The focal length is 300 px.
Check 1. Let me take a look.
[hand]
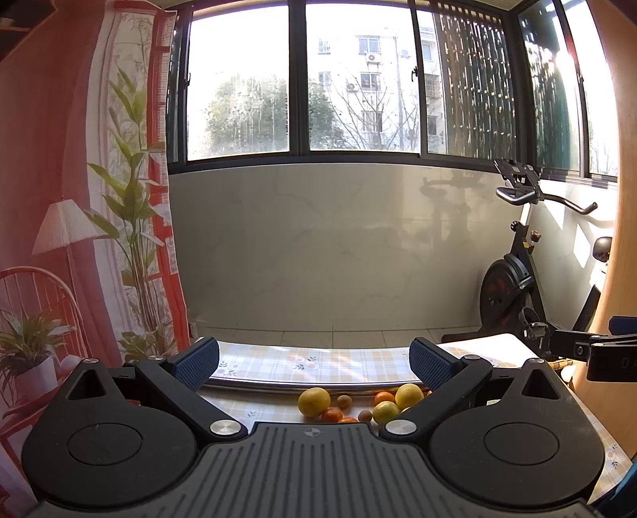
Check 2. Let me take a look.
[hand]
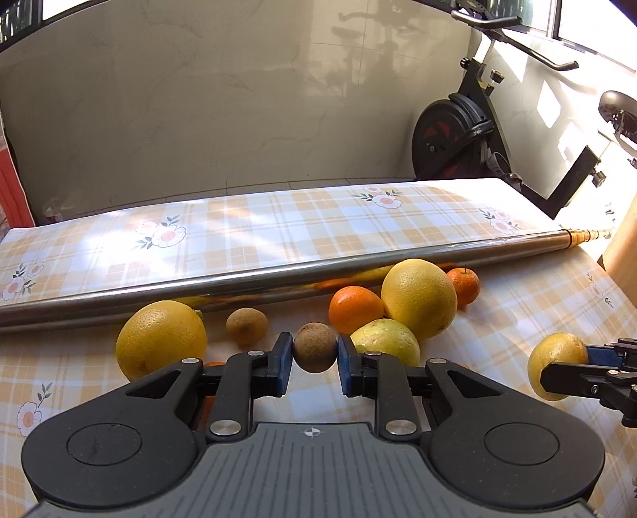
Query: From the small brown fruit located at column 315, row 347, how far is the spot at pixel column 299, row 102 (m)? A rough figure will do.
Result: About 1.3m.
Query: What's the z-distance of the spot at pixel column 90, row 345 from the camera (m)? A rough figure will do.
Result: About 0.2m.
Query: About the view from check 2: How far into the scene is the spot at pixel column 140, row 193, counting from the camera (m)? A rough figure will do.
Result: About 1.2m.
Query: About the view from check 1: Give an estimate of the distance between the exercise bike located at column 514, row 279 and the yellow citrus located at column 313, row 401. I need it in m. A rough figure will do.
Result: About 1.2m.
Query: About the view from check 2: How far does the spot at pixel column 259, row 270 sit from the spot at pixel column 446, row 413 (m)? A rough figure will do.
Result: About 0.2m.
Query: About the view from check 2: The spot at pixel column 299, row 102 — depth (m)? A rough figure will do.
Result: About 1.1m.
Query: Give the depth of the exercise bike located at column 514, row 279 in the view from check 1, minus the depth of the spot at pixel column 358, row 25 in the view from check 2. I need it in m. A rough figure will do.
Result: 0.3m.
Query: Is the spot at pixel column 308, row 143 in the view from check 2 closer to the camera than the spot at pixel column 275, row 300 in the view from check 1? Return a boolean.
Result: True
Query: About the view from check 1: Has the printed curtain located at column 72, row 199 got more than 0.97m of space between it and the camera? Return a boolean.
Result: False
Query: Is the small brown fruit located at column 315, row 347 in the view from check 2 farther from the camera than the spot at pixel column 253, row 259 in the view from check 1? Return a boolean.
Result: False
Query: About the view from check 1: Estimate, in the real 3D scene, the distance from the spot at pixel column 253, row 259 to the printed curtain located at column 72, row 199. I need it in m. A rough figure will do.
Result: About 1.1m.
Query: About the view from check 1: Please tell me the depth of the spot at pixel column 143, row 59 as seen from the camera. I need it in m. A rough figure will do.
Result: About 0.7m.
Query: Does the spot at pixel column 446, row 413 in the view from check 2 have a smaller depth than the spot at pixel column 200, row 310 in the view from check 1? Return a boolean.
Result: True
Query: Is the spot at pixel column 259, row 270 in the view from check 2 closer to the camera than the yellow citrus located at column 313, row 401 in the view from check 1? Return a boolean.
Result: True
